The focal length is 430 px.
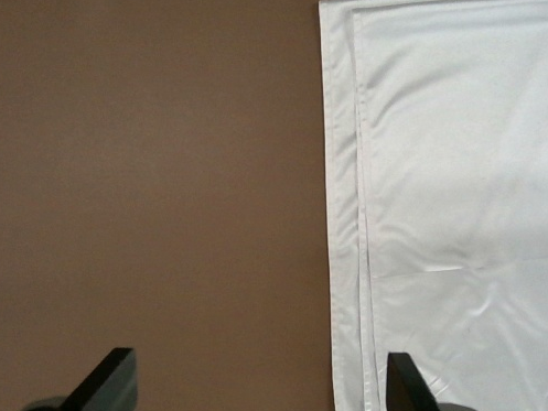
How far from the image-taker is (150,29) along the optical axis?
1.849 feet

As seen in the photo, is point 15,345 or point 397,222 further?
point 15,345

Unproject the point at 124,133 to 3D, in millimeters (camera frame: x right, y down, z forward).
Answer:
(-200, -96, 578)

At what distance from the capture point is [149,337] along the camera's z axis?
0.605m

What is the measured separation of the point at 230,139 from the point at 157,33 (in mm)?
167

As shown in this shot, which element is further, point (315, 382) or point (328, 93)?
point (315, 382)

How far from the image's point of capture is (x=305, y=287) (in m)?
0.589

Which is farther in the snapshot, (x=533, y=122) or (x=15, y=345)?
(x=15, y=345)

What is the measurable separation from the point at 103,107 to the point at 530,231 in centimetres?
60.1

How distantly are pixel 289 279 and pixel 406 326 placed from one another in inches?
6.95

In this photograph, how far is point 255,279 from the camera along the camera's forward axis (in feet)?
1.938

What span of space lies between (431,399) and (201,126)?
1.653 ft

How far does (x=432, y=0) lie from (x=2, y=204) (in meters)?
0.634

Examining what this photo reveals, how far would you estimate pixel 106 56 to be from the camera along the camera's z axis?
0.569m

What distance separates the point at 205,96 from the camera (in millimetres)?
569

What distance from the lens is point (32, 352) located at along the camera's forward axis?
61.4 cm

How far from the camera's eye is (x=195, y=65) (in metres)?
0.566

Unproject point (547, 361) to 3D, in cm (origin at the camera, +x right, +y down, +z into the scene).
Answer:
(38.8, 22.2, 58.5)

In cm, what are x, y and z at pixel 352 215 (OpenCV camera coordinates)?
(10.6, 1.3, 57.5)

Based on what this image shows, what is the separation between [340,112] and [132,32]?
29.1 centimetres

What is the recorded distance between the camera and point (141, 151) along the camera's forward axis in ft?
1.901
